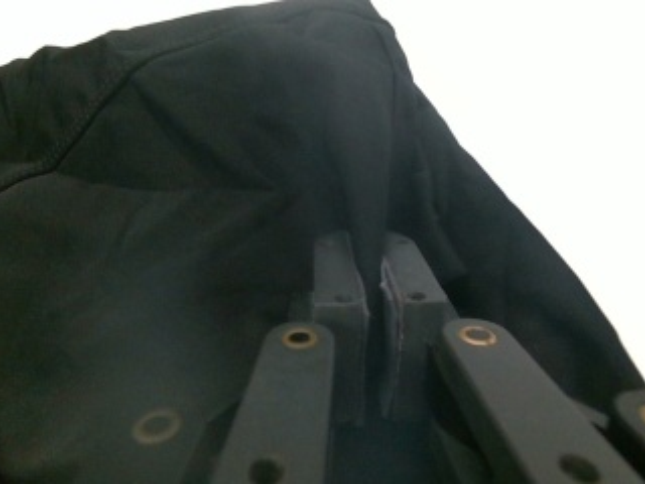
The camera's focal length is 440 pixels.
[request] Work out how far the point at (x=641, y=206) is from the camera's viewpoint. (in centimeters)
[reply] 12.1 cm
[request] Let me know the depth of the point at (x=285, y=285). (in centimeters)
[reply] 11.1 cm
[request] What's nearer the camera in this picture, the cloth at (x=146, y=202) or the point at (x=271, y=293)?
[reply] The point at (x=271, y=293)
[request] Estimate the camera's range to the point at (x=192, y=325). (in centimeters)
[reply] 11.0 cm
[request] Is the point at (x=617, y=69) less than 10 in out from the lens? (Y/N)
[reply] Y
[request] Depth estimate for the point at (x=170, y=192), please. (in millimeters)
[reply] 134 mm
